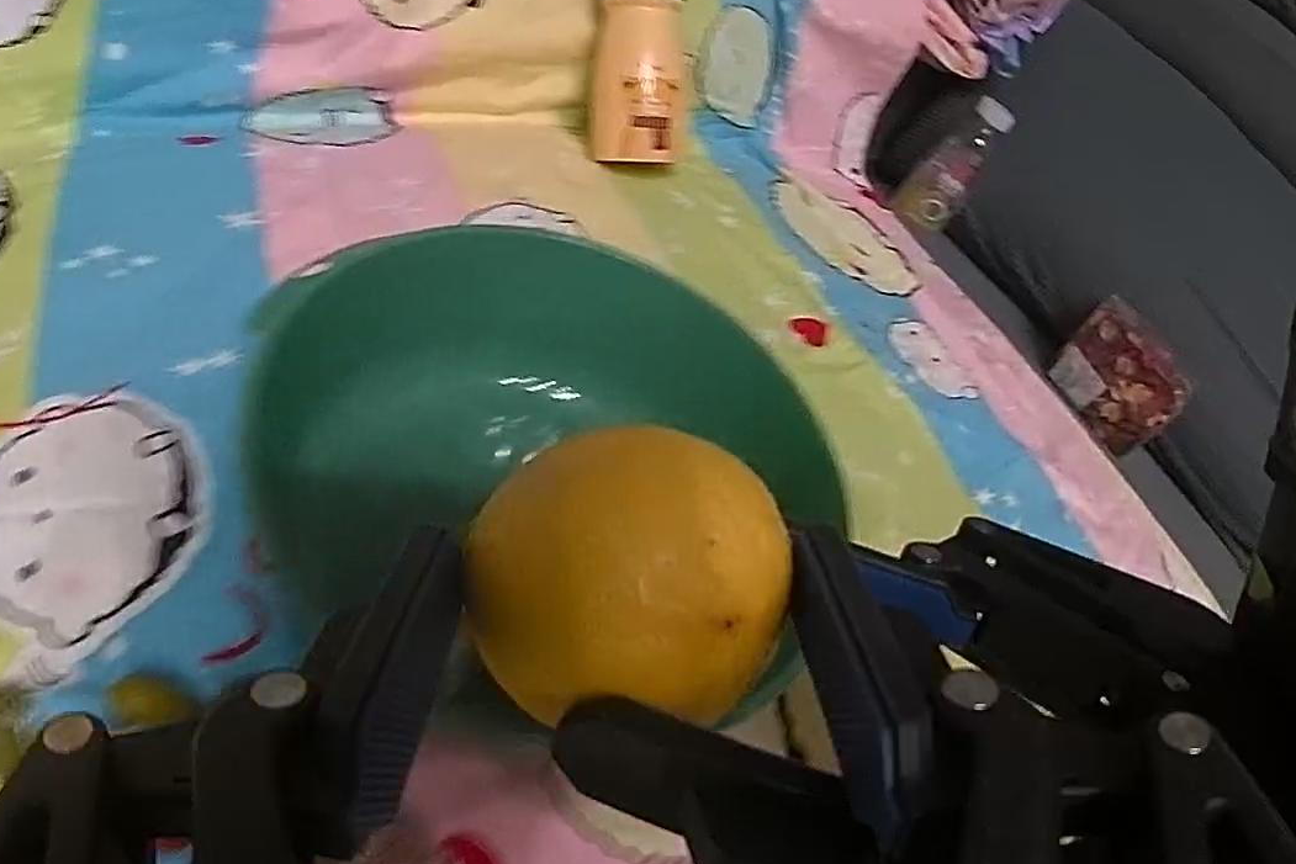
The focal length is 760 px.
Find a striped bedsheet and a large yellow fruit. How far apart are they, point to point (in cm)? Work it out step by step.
Striped bedsheet: pixel (17, 67), depth: about 32.1 cm
Large yellow fruit: pixel (628, 571), depth: about 9.8 cm
Gap in the image plane: about 43.1 cm
Depth gap = 32.1 - 9.8 = 22.3 cm
Distance = sqrt(gap in the image plane^2 + depth gap^2) = sqrt(43.1^2 + 22.3^2) = 48.5 cm
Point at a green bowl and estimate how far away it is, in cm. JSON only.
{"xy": [387, 360], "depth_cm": 29.2}
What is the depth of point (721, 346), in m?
0.314
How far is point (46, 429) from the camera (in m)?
0.233
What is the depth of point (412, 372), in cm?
30.3
